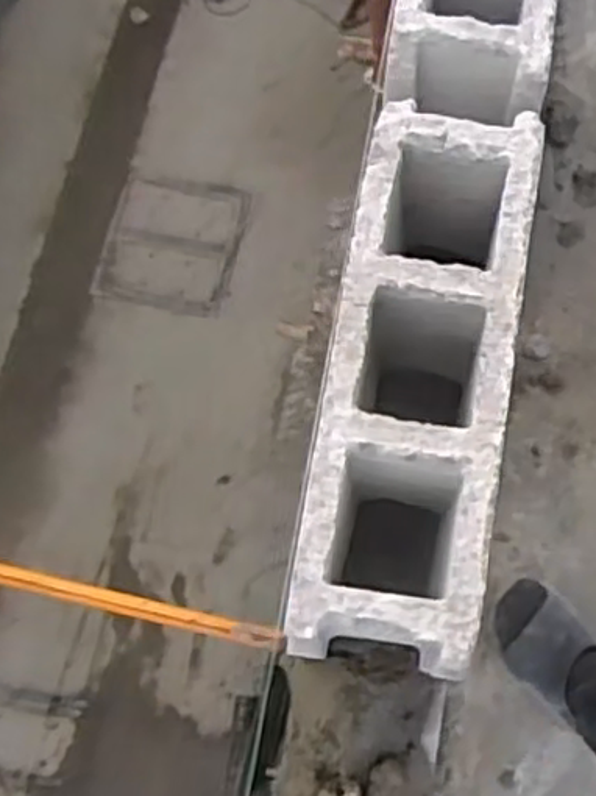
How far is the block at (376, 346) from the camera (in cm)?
72.6
